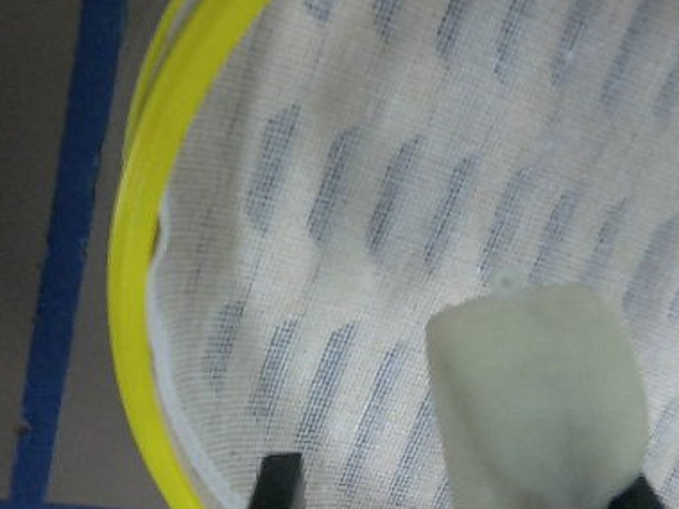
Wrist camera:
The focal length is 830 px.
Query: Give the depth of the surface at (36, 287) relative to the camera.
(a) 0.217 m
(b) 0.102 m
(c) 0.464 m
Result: a
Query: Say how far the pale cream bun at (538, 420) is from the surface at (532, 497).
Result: 0.013 m
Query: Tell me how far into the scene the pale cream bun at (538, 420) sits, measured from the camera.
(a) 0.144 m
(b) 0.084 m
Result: a
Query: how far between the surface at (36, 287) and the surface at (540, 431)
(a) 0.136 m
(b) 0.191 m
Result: a
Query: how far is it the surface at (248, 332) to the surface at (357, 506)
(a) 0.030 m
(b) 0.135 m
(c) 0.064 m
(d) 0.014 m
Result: c
